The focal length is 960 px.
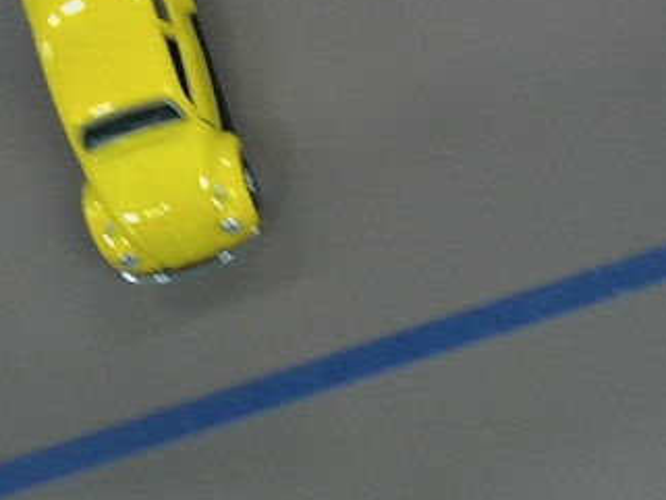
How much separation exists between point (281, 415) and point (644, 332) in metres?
0.112

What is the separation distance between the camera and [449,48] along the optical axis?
0.292 m

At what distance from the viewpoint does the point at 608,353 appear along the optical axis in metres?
0.282

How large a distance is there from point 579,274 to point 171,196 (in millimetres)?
123

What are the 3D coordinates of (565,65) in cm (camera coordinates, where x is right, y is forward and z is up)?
(7.1, 28.7, 5.7)

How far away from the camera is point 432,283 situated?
0.952 ft

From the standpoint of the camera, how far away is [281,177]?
297mm

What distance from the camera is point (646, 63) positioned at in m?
0.284

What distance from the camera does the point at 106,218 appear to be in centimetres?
28.2

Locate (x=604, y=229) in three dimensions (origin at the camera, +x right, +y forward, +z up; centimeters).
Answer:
(8.2, 28.4, 0.6)

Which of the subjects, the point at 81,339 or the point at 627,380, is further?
the point at 81,339

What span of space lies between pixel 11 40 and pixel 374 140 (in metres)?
0.120

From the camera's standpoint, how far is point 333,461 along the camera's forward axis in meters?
0.292

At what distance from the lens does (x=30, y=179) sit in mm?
307

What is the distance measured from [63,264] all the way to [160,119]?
6.3 centimetres

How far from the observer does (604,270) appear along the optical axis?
284mm

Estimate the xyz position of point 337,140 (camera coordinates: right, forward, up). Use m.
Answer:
(0.001, 0.296, 0.034)

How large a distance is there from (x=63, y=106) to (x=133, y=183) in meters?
0.028

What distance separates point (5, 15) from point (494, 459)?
0.206 metres
